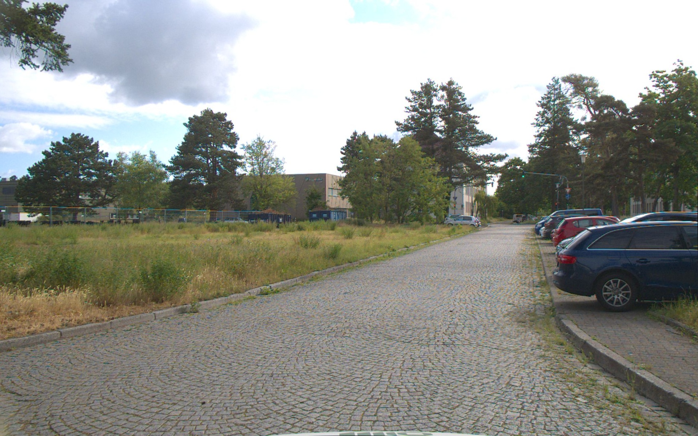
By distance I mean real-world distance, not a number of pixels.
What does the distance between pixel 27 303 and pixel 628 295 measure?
952cm

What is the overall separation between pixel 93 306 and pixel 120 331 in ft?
4.81

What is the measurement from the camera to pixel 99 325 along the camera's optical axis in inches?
335

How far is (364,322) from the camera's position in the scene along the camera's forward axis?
8684mm

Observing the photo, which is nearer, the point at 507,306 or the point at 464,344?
the point at 464,344

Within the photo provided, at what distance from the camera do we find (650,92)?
243ft

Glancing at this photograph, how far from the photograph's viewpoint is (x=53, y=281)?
11.4 metres

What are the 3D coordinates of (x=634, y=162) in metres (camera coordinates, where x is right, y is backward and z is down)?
(29.37, -61.56, -5.24)

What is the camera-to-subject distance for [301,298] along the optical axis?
37.5 feet

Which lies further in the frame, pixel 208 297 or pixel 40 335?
pixel 208 297

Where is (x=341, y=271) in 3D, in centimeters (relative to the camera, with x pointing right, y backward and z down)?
(-40, -1772, 165)

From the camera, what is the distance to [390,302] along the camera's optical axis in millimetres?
10609

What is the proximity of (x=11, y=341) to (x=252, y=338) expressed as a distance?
2995 millimetres

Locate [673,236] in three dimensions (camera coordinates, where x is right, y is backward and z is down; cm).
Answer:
(537, -989, 36)

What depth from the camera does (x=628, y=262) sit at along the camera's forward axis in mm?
9722

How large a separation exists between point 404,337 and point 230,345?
2225mm

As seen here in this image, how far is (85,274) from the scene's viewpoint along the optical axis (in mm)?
9783

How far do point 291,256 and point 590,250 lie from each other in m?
9.85

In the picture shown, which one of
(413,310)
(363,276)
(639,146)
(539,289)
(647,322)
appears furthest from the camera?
(639,146)

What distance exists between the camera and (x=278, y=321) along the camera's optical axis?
873 cm

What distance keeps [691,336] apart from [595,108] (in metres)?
65.3

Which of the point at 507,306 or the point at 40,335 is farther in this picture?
the point at 507,306

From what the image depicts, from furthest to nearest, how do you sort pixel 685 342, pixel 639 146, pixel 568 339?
pixel 639 146
pixel 568 339
pixel 685 342
